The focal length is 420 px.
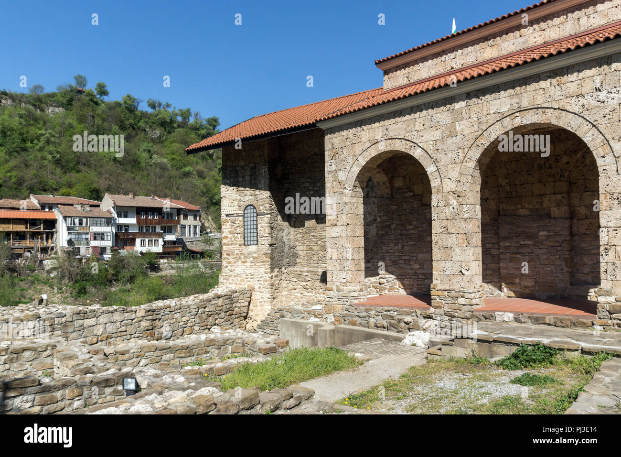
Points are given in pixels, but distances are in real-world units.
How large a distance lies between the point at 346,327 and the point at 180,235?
4460 cm

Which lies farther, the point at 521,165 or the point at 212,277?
the point at 212,277

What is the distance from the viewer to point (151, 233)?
4756cm

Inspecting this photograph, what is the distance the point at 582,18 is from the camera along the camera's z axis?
1033 centimetres

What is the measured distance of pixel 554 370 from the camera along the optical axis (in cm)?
607

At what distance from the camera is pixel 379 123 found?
11539mm

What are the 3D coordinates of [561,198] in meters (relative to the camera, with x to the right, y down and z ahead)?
(6.24, -0.76, 10.57)

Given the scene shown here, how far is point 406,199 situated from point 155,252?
39.2 meters

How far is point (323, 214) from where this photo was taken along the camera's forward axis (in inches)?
630

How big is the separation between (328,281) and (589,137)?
23.6 feet

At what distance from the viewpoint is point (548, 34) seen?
10.8 m

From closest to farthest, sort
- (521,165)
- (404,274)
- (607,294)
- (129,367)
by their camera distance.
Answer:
1. (607,294)
2. (129,367)
3. (521,165)
4. (404,274)

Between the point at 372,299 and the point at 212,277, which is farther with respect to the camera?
the point at 212,277

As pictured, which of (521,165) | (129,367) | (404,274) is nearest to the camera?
(129,367)

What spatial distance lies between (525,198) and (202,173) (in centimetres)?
6164

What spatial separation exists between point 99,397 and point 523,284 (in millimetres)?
10031

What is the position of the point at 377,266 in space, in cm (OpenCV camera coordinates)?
(225, 127, 1419)

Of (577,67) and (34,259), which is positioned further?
(34,259)

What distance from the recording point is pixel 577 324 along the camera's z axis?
26.1 feet

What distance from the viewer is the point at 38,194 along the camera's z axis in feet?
168

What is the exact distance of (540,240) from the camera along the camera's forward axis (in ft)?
35.6

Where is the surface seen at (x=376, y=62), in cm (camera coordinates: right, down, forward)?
(216, -542, 1386)

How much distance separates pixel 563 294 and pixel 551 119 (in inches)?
178
